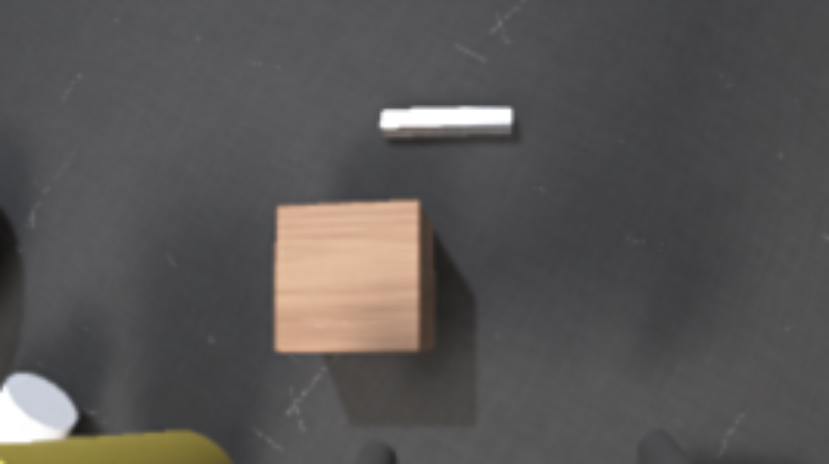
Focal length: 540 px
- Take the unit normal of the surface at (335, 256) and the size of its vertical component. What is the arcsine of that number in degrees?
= 90
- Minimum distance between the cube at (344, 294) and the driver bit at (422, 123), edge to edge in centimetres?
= 3.2
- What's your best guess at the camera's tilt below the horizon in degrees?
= 77
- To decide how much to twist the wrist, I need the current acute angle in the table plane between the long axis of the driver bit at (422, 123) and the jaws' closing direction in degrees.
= 1
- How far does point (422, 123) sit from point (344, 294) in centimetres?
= 6.9
